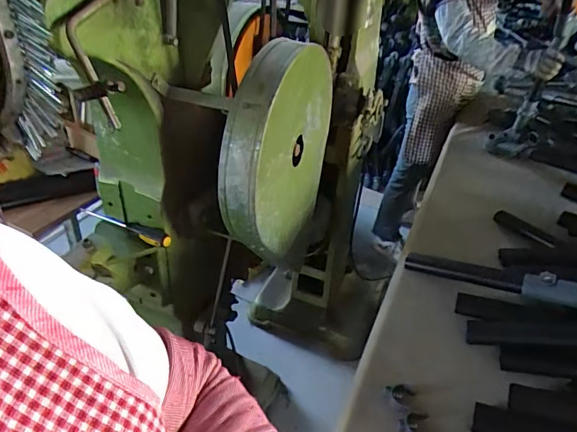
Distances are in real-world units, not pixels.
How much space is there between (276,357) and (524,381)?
3.739 ft

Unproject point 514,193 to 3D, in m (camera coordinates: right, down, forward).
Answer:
(0.662, -0.065, 1.320)

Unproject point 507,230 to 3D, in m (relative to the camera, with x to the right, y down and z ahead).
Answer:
(0.544, 0.036, 1.123)

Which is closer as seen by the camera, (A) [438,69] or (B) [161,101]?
(B) [161,101]

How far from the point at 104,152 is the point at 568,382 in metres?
0.925

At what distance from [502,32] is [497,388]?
235.6 centimetres

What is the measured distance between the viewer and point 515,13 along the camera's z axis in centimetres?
241.9

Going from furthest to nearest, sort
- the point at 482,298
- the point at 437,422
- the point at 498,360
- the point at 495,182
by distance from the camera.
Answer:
1. the point at 495,182
2. the point at 482,298
3. the point at 498,360
4. the point at 437,422

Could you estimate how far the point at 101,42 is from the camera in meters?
0.662

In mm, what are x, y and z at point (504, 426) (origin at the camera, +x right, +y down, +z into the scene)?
(338, 330, 706)

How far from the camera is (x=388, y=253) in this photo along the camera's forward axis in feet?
7.173

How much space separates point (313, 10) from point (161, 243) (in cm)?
80.2

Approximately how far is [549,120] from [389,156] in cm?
106.4

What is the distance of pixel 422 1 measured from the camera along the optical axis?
1572 millimetres

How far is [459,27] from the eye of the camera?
148.6 cm

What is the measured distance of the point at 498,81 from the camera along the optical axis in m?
1.859

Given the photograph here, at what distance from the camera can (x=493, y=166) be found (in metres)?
1.439

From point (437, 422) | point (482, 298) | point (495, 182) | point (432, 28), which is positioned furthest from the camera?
point (432, 28)

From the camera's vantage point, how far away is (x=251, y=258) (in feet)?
4.022

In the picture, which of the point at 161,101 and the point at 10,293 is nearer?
the point at 10,293

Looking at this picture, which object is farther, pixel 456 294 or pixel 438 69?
pixel 438 69

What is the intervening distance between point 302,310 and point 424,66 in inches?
40.56

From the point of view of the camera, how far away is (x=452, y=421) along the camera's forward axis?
2.361 ft
